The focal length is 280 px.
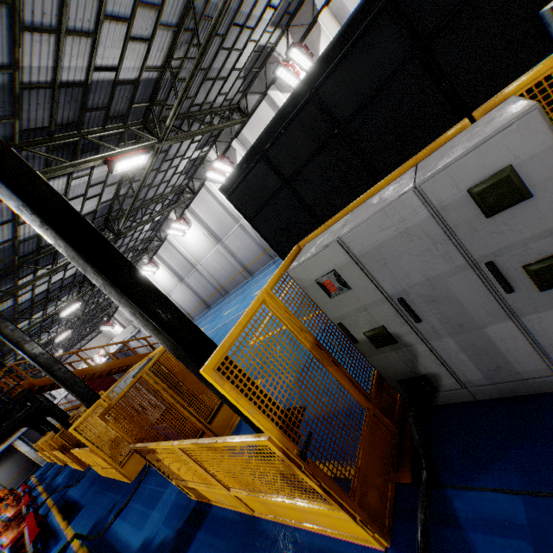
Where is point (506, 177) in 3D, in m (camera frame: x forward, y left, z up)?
(1.67, -1.39, 0.60)

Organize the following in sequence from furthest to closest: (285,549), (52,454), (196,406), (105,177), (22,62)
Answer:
(52,454), (105,177), (22,62), (196,406), (285,549)

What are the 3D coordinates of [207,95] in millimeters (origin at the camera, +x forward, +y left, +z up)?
(13539, 3364, 8864)

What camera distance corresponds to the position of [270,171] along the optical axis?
8.00 meters

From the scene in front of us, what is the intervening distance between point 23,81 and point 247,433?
31.9ft

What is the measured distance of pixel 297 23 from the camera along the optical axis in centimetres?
1365

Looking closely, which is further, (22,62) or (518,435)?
(22,62)

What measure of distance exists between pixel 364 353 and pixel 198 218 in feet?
74.0

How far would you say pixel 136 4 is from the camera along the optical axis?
7234 millimetres

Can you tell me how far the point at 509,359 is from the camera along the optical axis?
2.36m

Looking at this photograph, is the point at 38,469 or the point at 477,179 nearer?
the point at 477,179

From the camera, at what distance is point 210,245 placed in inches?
973

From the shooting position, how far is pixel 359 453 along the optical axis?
8.64ft

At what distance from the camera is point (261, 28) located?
40.9 ft

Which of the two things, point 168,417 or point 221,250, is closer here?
point 168,417

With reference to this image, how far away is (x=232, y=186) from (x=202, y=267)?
19075 millimetres

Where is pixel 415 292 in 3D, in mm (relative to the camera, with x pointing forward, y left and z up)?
(2369, -1188, -137)

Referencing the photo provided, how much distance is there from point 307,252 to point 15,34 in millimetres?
8152

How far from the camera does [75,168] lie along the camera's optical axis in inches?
346

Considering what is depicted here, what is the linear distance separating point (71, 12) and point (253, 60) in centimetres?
1004

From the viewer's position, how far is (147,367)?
5.45 meters

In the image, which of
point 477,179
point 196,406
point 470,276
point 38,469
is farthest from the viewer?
point 38,469

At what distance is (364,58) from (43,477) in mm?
32339
